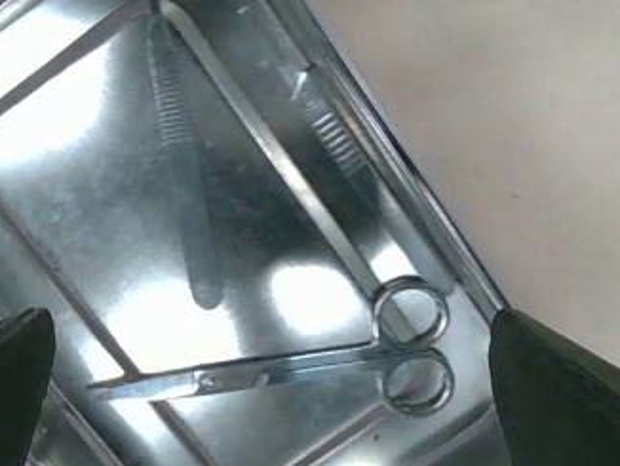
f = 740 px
Question: Find the depth of pixel (552, 221). I need it in centimeters.
Answer: about 27.0 cm

Question: Find the depth of pixel (158, 280). I need it in centimeters.
Answer: about 26.6 cm

Question: Find the depth of pixel (461, 427). I need it in centimeters.
Answer: about 28.4 cm

Question: Find the depth of pixel (518, 352). I need it in centimeters.
Answer: about 13.2 cm

Question: Find the depth of pixel (504, 52). I need it in centimeters.
Answer: about 25.8 cm

Question: Find the depth of pixel (581, 280). I need it in centimeters.
Answer: about 27.5 cm

Question: What's the range from the camera to pixel (309, 35) in centimeters?
Answer: about 24.2 cm

Question: Checking: how far is pixel (461, 427) from pixel (581, 280) in centimeters?
Answer: about 7.2 cm

